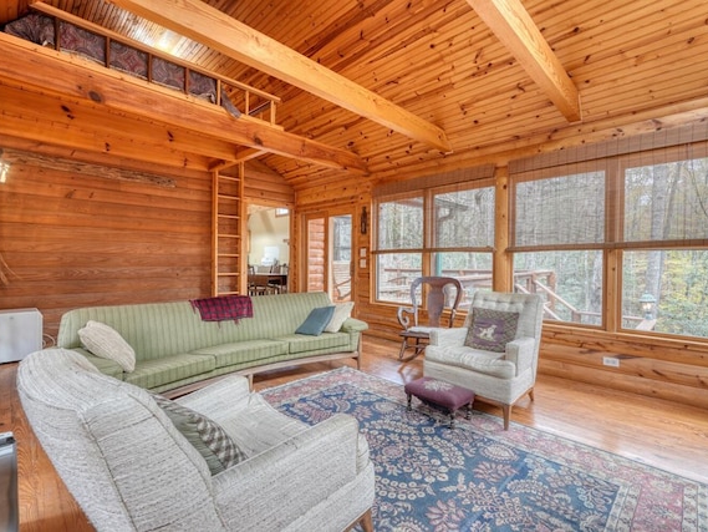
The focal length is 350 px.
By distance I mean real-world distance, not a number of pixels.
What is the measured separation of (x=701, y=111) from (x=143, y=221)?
22.1ft

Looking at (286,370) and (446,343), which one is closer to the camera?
(446,343)

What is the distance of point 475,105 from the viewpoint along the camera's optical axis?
12.8ft

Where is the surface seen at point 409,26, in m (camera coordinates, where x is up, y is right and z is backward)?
(2.27, 0.54, -3.35)

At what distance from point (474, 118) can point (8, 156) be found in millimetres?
5651

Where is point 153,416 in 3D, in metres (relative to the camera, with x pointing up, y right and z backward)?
(-0.36, -0.47, -0.86)

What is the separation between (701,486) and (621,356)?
1671mm

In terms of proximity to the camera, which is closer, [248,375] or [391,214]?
[248,375]

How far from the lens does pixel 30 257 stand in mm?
4682

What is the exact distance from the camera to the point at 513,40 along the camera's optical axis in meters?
2.33

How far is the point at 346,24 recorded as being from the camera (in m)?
3.54

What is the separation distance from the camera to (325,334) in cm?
393

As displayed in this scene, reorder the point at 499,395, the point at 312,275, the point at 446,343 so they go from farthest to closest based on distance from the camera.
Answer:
the point at 312,275
the point at 446,343
the point at 499,395

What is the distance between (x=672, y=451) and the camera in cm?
226

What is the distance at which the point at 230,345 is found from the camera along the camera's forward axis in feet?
11.5

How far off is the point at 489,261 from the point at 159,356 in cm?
375

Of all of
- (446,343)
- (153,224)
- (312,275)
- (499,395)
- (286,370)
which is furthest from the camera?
(312,275)

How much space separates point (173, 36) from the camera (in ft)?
14.2

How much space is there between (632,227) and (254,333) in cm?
394

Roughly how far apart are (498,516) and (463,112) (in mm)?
3868

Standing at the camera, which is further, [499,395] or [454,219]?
[454,219]

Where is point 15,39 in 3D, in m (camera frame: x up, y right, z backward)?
(1.73, -2.58, -2.80)

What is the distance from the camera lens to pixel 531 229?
3.99 meters
